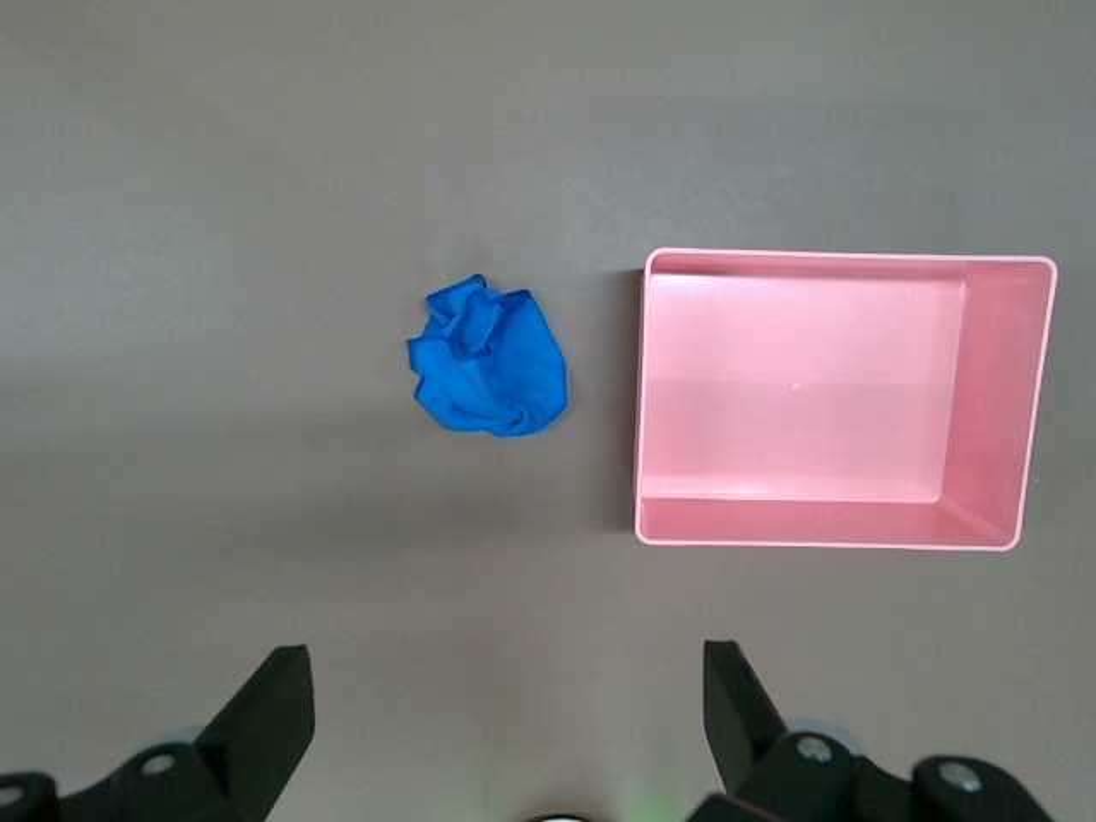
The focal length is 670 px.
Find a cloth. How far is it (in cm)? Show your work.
Pixel: (488, 363)
Edge pixels: (410, 355), (562, 355)
Size in pixels = 562 - 410 = 152 px
Real size ≈ 14.3 cm
Depth = focal length * real size / size in pixels = 670 * 14.3 / 152 = 63.0 cm
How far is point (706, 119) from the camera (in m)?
0.590
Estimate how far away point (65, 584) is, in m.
0.678
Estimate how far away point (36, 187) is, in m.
0.610
